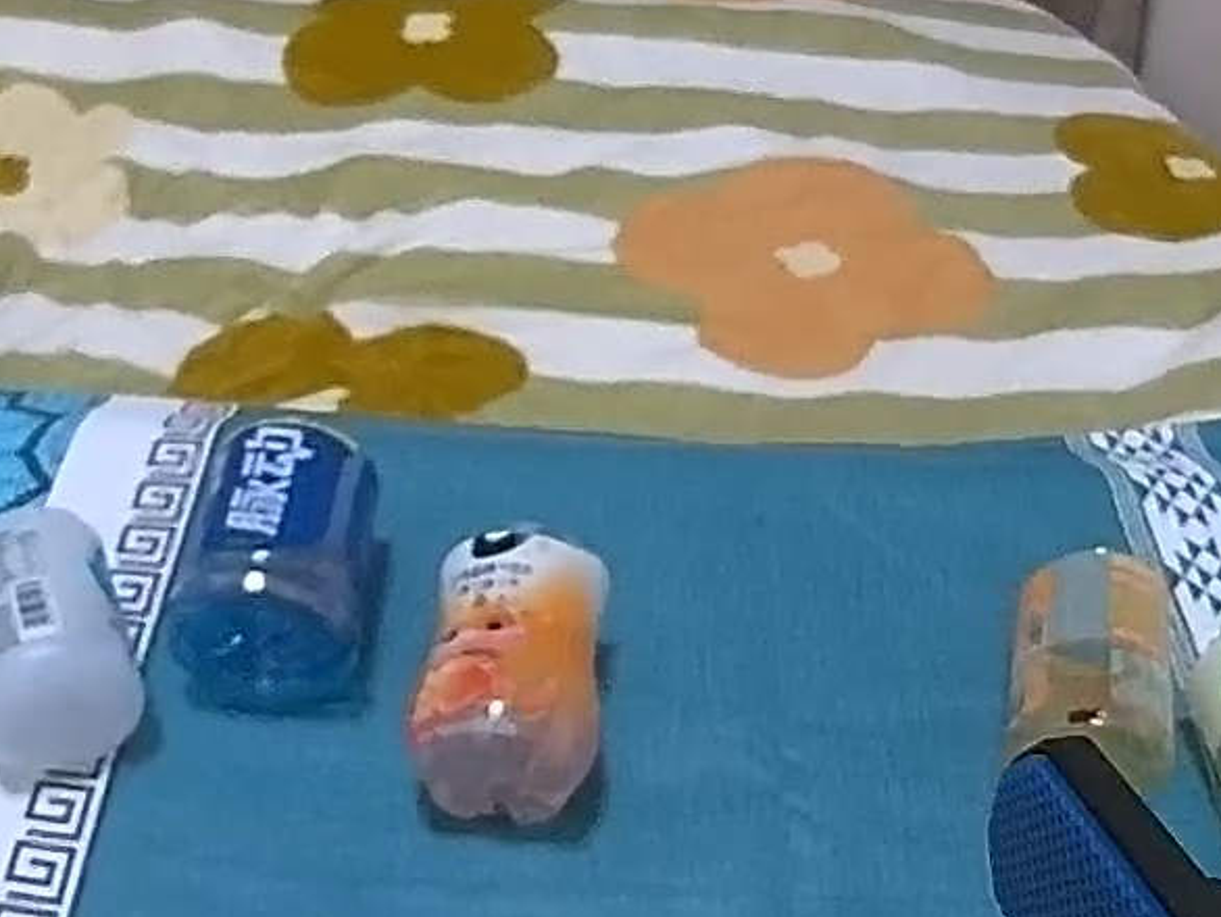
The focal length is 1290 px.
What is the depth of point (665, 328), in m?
0.896
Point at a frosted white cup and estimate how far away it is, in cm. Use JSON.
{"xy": [46, 638], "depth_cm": 38.0}
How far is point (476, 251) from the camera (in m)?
0.964
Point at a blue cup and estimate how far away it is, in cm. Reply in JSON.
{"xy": [276, 569], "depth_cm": 40.3}
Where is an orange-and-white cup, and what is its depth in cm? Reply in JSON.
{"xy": [511, 680], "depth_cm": 37.0}
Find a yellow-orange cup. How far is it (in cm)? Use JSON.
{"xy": [1094, 663], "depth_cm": 36.6}
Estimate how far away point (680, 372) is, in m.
0.857
